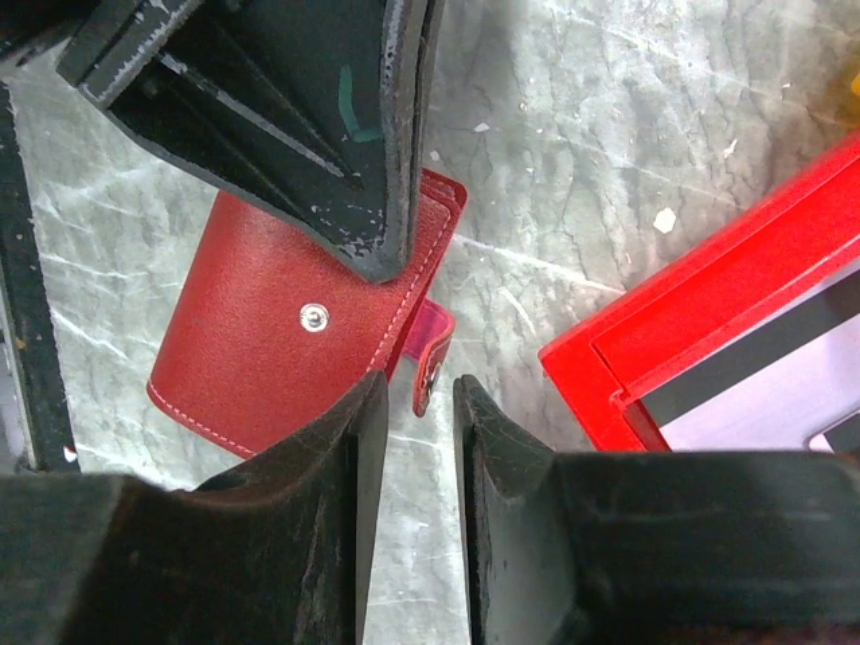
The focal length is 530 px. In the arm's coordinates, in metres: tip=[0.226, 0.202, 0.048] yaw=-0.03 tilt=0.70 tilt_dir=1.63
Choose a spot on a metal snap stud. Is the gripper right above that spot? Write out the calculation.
Metal snap stud: pixel (313, 317)
Where the gripper would land: (436, 352)
Gap right in the picture ≈ -0.037 m
Gap up in the picture ≈ 0.014 m
Picture right, in the arm's axes = (cos(yaw), sin(yaw)) = (cos(-0.03), sin(-0.03)) = (1.000, -0.030)
Picture up, in the arm's axes = (-sin(yaw), cos(yaw)) = (0.030, 1.000)
Move = gap right × picture right + gap up × picture up = -0.037 × (1.000, -0.030) + 0.014 × (0.030, 1.000) = (-0.037, 0.015) m
Goal = tip + move = (0.226, 0.202) + (-0.037, 0.015) = (0.189, 0.217) m
Distance to move = √((-0.037)² + 0.015²) = 0.040 m
Lined up (within 0.02 m)? 0.040 ≥ 0.02, so no
